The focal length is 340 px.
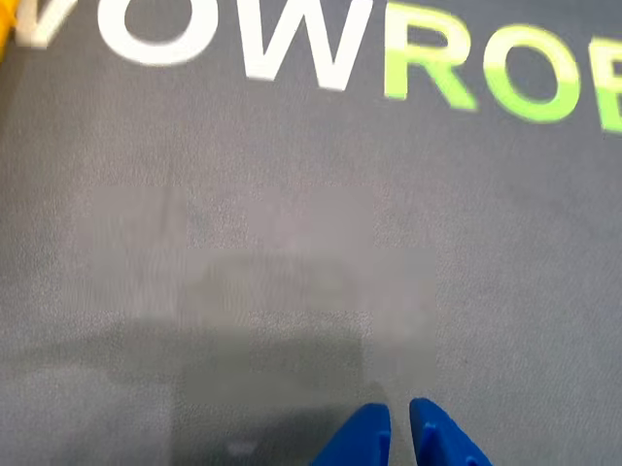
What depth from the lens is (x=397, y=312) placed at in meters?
0.134

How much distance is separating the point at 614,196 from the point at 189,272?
20.0cm

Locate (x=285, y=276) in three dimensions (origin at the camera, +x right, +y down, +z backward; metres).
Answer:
(-0.009, 0.015, -0.131)

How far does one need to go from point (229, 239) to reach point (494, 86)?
150mm

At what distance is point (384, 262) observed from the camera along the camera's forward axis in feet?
0.454

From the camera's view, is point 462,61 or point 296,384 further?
point 462,61

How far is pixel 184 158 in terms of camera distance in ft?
0.451

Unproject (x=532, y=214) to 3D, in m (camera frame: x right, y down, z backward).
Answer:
(0.101, -0.011, -0.154)

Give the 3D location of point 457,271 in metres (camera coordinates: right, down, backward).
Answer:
(0.062, 0.014, -0.142)

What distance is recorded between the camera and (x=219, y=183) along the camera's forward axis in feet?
0.450

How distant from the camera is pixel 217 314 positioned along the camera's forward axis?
12.4 centimetres

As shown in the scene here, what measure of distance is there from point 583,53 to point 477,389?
0.191 metres

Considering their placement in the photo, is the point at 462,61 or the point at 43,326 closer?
the point at 43,326

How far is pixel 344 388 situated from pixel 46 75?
17.4cm

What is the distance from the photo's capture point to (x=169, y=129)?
14.0 centimetres

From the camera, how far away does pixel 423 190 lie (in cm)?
14.9

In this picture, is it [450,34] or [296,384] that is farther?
[450,34]

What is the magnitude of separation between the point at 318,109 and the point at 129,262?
0.101 metres

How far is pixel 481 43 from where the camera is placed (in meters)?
0.175

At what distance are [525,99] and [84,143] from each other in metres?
0.203

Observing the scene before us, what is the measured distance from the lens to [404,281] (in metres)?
0.138
